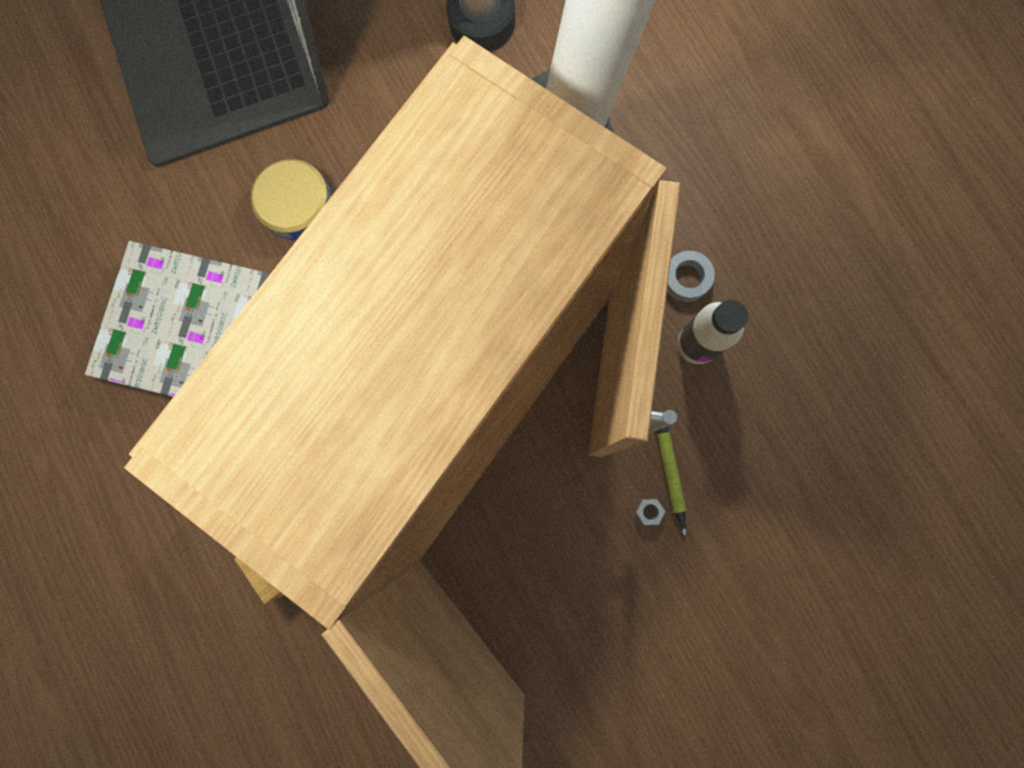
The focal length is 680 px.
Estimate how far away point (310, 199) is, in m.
0.748
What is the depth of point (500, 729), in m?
0.545
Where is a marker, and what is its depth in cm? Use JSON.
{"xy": [672, 475], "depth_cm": 71.5}
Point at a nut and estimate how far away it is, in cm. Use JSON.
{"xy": [656, 517], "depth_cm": 71.2}
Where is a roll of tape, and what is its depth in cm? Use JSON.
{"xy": [699, 266], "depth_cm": 74.7}
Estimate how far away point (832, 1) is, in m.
0.799
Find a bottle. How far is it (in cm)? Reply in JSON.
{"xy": [712, 331], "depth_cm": 64.0}
